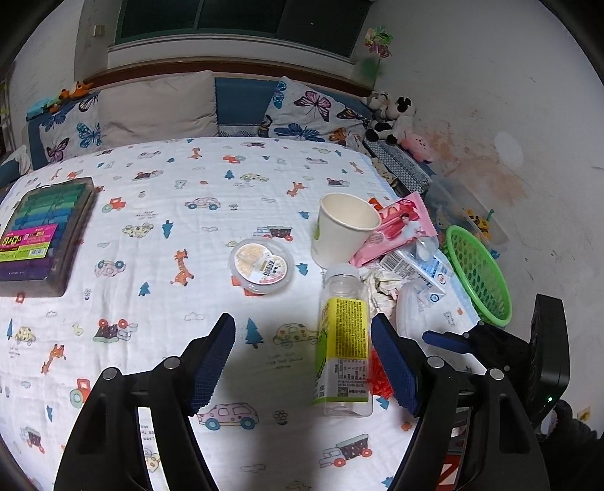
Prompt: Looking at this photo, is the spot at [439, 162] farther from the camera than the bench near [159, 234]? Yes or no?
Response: yes

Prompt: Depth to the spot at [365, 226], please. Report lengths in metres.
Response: 0.283 m

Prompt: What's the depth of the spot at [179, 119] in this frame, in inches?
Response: 31.2 in

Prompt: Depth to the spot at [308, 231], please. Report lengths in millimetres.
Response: 340 mm

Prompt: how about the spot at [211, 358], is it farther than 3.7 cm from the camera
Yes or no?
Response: yes

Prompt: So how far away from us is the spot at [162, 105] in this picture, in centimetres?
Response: 72.0 cm

